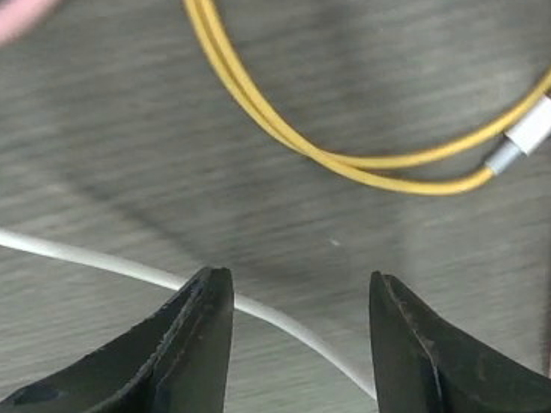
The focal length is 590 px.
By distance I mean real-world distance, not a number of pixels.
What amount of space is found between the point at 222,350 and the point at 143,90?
6.9 centimetres

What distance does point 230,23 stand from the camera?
149 mm

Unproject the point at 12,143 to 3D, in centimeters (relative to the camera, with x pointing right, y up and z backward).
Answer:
(-6.8, 1.6, -15.6)

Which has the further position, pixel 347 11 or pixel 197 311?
pixel 347 11

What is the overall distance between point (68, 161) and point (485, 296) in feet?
0.404

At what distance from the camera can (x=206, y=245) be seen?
0.165 m

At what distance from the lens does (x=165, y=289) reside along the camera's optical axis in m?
0.169

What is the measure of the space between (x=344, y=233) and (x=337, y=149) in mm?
24

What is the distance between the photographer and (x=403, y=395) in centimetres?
9.1

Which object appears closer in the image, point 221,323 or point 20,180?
point 221,323

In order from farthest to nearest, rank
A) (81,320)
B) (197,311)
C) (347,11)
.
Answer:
(81,320) → (347,11) → (197,311)

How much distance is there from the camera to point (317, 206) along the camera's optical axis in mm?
162

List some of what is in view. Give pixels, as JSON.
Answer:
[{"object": "thin white cable", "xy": [56, 251]}]

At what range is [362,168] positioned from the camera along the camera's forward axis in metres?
0.160

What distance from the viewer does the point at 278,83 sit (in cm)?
15.3

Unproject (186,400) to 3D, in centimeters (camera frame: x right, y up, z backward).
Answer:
(-1.4, -3.0, -9.3)

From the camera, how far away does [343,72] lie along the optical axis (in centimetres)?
15.2

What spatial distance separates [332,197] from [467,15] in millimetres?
59
